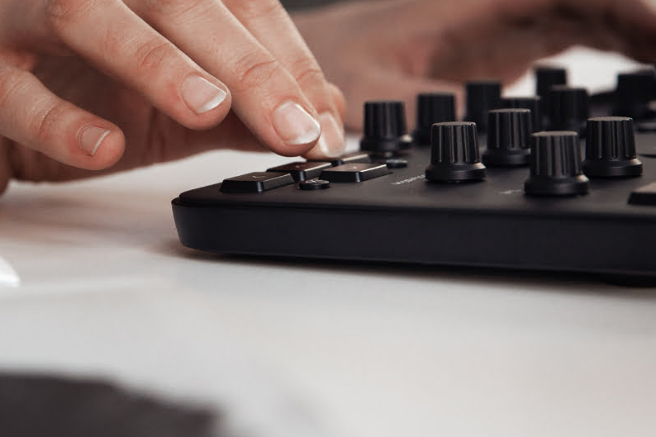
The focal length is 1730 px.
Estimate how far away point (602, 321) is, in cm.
38.0
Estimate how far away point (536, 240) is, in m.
0.40
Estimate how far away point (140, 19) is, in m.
0.49
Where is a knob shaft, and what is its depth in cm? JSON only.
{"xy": [555, 165], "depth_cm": 40.6}
